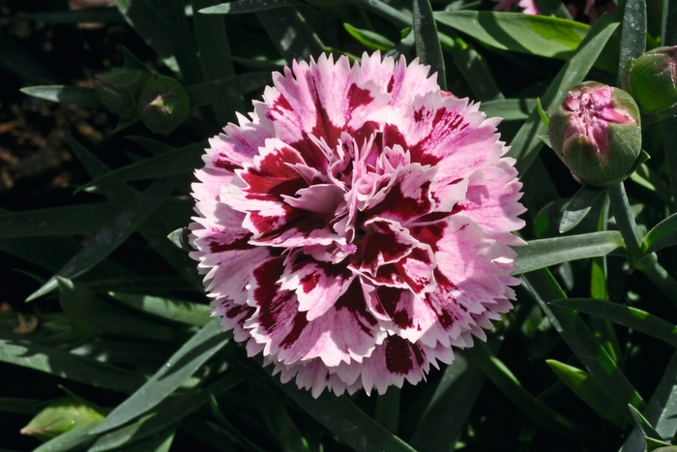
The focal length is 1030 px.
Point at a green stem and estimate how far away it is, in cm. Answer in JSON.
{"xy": [626, 222], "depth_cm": 15.6}
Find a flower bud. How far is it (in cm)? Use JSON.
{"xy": [597, 134], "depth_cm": 13.7}
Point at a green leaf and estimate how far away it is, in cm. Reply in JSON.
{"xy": [559, 90], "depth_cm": 17.2}
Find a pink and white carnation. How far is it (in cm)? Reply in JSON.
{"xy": [356, 224], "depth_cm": 14.7}
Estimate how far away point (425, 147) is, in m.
0.15
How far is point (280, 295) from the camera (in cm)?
14.8
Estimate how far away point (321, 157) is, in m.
0.15
